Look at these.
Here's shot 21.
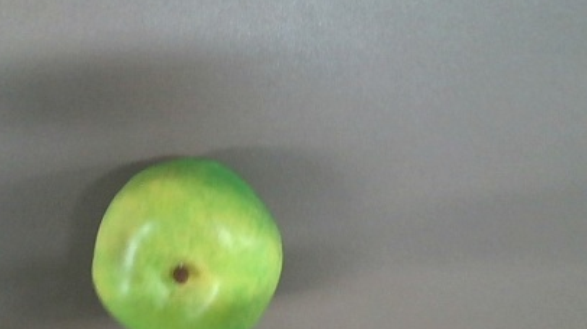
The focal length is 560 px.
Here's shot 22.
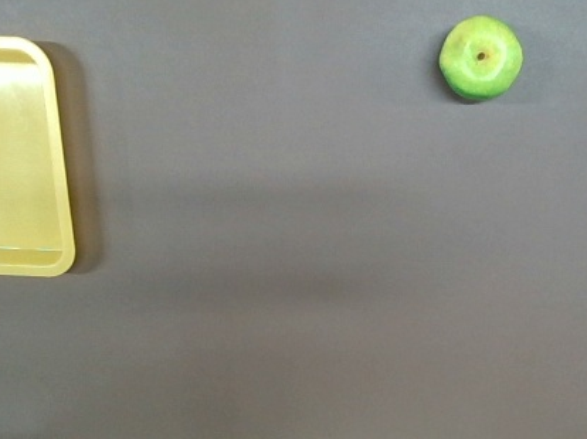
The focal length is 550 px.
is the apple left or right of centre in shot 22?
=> right
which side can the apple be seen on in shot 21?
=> left
